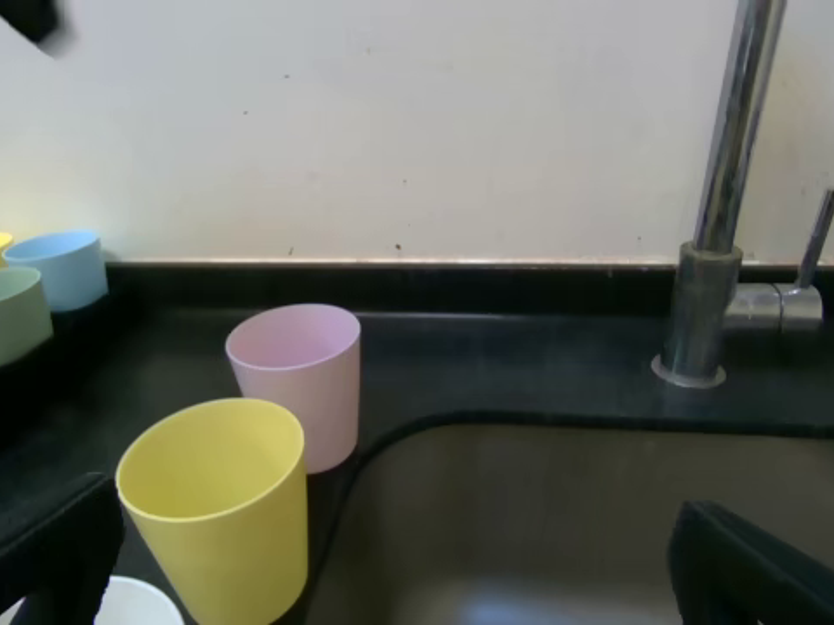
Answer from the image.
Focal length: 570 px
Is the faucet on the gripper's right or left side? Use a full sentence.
To bring the tool in line with the faucet, nudge it right.
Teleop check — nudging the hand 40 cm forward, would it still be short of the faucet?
No
